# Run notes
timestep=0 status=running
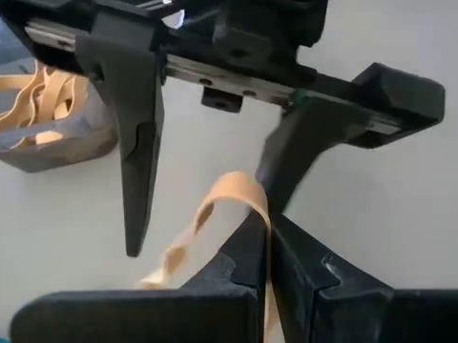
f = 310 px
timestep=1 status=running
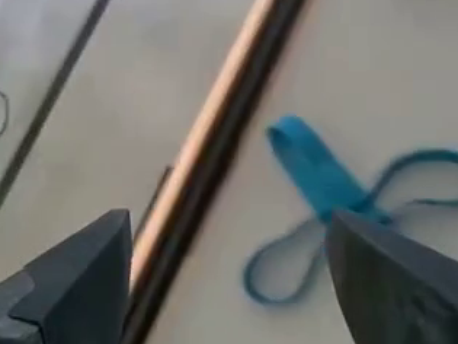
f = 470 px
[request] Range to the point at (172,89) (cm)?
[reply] 157.1
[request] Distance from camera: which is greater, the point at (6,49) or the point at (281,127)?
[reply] point at (6,49)
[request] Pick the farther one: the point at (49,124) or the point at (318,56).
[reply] point at (49,124)
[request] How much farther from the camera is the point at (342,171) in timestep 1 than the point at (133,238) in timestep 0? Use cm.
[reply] 19.5
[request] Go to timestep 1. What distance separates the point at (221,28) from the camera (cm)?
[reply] 158.1
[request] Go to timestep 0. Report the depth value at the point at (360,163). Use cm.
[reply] 32.8
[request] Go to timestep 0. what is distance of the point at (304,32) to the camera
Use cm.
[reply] 12.4
